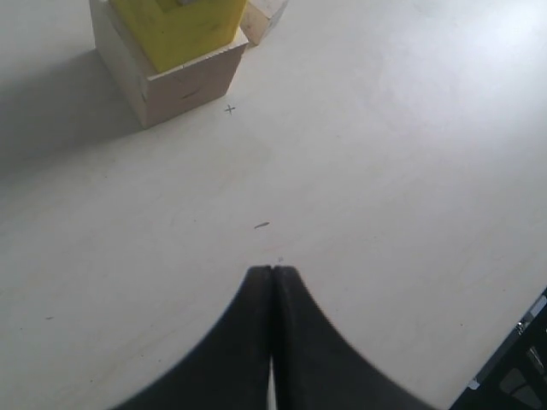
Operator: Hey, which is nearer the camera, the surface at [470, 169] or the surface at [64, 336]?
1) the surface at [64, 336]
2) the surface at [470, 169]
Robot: 1
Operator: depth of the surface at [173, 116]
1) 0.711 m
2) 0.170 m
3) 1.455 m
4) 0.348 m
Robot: 4
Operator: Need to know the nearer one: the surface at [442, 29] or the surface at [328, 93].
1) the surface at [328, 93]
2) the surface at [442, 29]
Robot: 1
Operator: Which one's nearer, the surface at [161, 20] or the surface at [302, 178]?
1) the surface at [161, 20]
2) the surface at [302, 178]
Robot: 1
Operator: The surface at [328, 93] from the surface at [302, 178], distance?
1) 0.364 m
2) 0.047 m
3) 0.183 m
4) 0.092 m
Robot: 4
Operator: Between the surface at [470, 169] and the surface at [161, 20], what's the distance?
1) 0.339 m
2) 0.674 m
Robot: 1
